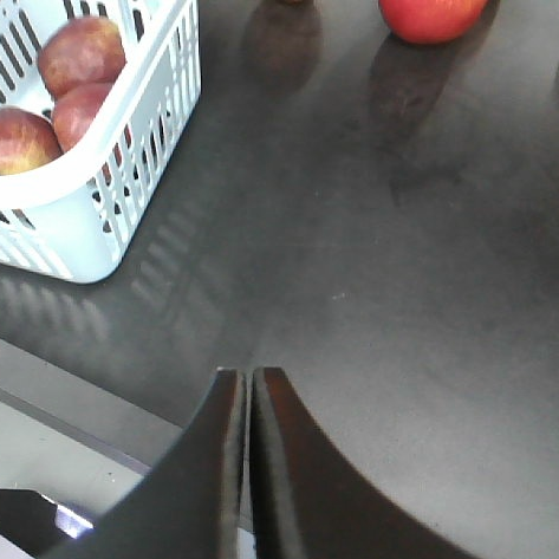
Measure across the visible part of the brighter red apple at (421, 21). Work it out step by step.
True span ≈ 7.0 cm
Opposite edges: (385, 21), (475, 21)
Span in pixels = 475 − 385 = 90 px
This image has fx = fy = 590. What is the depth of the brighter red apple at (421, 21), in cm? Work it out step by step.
Distance = focal length × true span ÷ span in pixels = 590 × 7.0 ÷ 90 = 45.9 cm
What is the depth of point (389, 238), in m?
0.41
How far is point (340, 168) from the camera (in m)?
0.45
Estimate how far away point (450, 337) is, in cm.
36.8
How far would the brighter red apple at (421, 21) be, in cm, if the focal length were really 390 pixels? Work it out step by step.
Distance = focal length × true span ÷ span in pixels = 390 × 7.0 ÷ 90 = 30.3 cm
